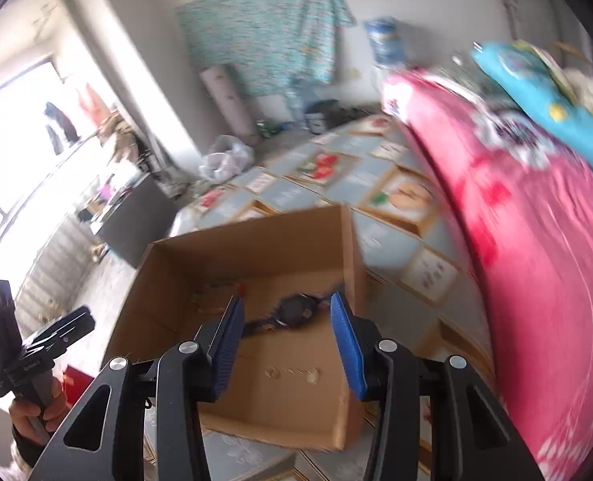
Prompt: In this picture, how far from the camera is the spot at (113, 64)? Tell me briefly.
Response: The spot at (113, 64) sits 105.8 cm from the camera.

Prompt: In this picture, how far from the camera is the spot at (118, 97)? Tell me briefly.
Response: The spot at (118, 97) sits 124.2 cm from the camera.

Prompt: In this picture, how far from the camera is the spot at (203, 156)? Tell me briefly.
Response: The spot at (203, 156) sits 174.8 cm from the camera.

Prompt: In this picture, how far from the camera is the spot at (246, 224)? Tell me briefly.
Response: The spot at (246, 224) sits 28.8 cm from the camera.

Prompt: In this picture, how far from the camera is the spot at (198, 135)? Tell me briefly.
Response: The spot at (198, 135) sits 170.5 cm from the camera.

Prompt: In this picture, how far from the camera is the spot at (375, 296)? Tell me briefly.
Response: The spot at (375, 296) sits 28.1 cm from the camera.

